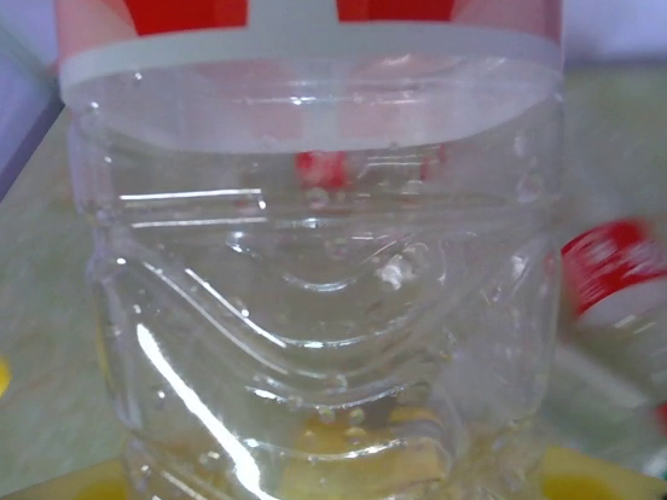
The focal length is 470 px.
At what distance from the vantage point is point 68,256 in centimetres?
56.0

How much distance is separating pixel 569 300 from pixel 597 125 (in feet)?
0.61

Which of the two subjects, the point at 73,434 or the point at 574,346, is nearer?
the point at 574,346

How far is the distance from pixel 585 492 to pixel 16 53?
2.921ft

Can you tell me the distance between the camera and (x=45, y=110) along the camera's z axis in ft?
2.54

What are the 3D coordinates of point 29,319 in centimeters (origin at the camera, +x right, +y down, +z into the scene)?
(-34.8, 7.9, 53.0)

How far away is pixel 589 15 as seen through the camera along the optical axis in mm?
421

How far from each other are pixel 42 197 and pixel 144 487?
68.1 cm

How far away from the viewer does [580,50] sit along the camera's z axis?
0.45 meters

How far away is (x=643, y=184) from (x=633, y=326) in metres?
0.12

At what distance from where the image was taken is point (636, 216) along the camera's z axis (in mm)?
364

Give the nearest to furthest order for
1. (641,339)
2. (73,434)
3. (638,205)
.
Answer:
(641,339)
(638,205)
(73,434)

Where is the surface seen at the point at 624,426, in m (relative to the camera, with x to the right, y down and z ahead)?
(0.190, 0.115, 0.301)

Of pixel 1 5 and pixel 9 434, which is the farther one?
pixel 1 5

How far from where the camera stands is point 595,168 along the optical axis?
0.40 meters

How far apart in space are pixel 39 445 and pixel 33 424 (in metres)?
0.03

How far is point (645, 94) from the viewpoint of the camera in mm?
413

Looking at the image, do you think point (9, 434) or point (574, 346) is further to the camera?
point (9, 434)

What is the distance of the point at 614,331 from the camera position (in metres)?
0.33

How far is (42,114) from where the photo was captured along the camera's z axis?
30.40 inches

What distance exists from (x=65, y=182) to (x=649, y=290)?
26.16 inches

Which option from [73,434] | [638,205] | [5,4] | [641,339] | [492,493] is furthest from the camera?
[5,4]

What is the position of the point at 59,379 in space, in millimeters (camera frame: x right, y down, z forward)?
(-280, 133, 472)
